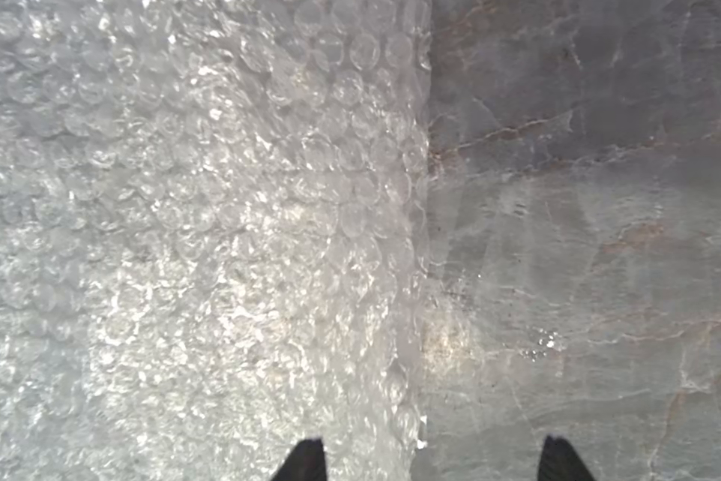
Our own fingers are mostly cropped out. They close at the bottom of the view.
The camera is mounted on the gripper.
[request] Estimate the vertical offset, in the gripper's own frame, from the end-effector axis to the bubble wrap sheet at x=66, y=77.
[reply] up 45 mm
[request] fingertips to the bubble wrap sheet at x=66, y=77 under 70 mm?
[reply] no
